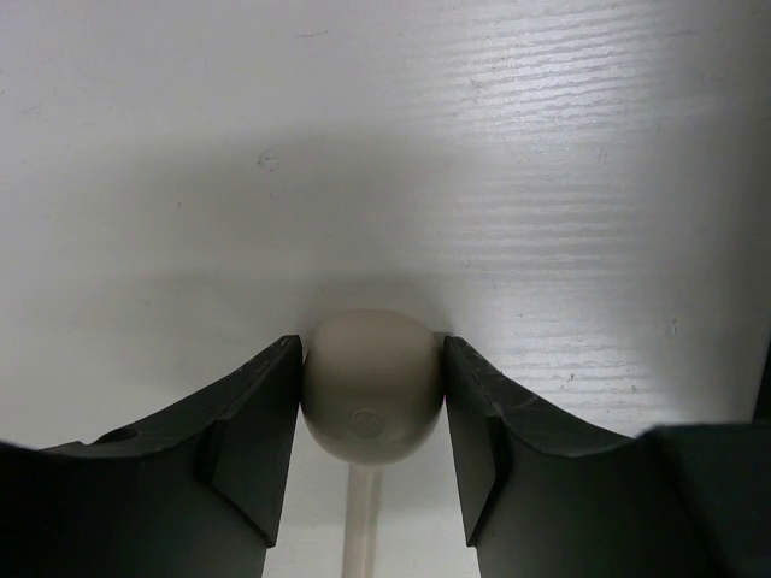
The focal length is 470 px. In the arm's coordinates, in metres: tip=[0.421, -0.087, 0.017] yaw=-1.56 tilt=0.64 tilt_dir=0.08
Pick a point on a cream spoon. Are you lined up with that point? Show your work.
Cream spoon: pixel (368, 393)
Where the gripper would land if lowered vertically: (370, 347)
Offset right in the image ≈ 0.001 m
Offset up in the image ≈ -0.005 m
Image right, in the arm's axes = (cos(yaw), sin(yaw)) = (cos(-1.56), sin(-1.56)) = (0.011, -1.000)
Image up, in the arm's axes = (-sin(yaw), cos(yaw)) = (1.000, 0.011)
Move = offset right × image right + offset up × image up = 0.001 × (0.011, -1.000) + (-0.005) × (1.000, 0.011) = (-0.005, -0.001) m
Target = tip + move = (0.421, -0.087) + (-0.005, -0.001) = (0.416, -0.088) m
Length of the move = √((-0.005)² + (-0.001)²) = 0.005 m
Lined up (within 0.02 m)? 0.005 < 0.02, so yes
